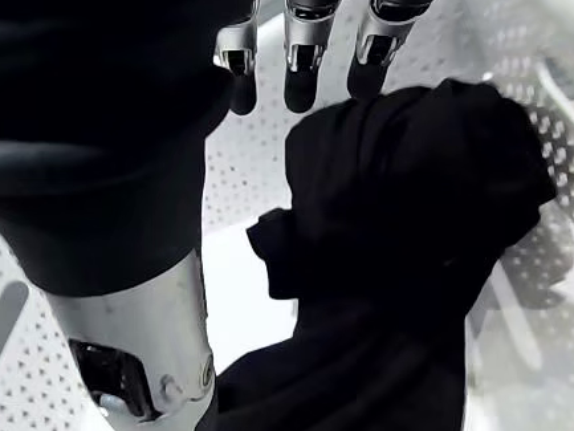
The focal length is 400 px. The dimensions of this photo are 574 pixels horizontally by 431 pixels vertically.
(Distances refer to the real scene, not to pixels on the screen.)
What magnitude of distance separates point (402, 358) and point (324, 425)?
0.055 meters

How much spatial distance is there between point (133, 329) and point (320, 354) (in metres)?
0.174

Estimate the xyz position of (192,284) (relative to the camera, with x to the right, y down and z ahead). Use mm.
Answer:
(-16, 11, 67)

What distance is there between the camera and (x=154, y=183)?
52 mm

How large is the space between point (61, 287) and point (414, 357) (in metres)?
0.206

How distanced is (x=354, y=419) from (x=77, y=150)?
200 mm

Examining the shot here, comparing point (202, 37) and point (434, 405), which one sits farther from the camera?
point (434, 405)

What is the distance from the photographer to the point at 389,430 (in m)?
0.205

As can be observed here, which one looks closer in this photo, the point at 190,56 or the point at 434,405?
the point at 190,56

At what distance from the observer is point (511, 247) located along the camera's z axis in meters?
0.249

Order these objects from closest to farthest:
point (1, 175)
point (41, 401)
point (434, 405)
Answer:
point (1, 175), point (434, 405), point (41, 401)

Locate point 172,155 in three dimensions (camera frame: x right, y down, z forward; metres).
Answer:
(-0.015, -0.008, 0.052)

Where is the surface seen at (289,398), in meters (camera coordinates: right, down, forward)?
(0.001, 0.090, 0.202)

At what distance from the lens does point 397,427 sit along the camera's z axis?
0.207 metres

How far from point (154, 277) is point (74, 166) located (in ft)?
0.069

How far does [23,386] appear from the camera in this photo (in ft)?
0.915

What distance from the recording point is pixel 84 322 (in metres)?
0.059

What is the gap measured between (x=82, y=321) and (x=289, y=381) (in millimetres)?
170

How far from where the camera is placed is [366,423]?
0.672 ft

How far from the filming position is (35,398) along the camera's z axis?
0.925 ft

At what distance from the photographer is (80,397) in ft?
1.005

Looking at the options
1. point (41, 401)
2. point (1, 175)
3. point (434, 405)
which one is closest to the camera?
point (1, 175)
